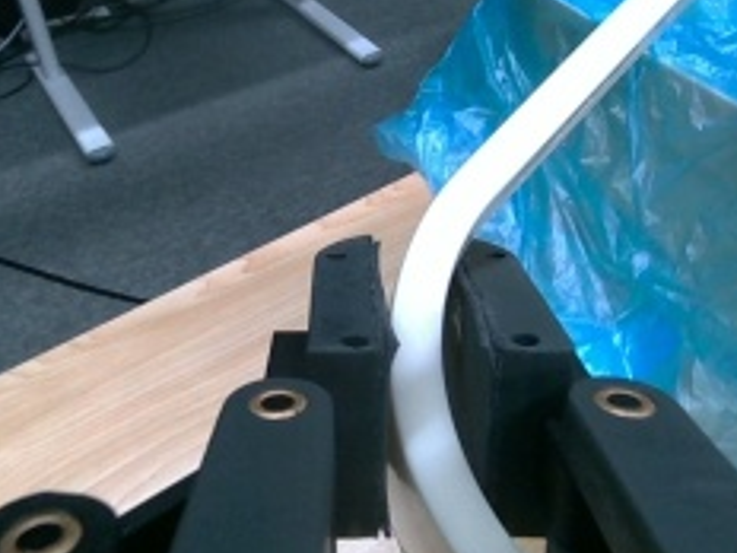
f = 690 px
**Question:** What's the range from the camera to the spot at pixel [513, 20]? Reply in plain English.
**Answer:** 21.8 cm, roughly.

**Question:** Which is at less depth: the spot at pixel [208, 154] or the spot at pixel [468, 497]? Reply in plain English.
**Answer:** The spot at pixel [468, 497].

**Question:** Estimate how far from the lens the spot at pixel [36, 510] is. Reply in plain English.
**Answer:** I'd say 6.0 cm.

